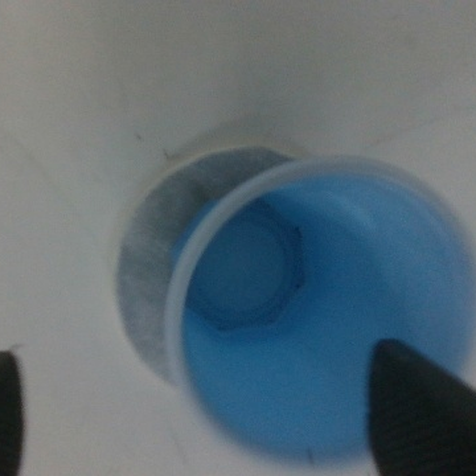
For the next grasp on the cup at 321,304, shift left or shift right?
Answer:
Right
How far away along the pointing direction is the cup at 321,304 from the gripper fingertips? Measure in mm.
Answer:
80 mm
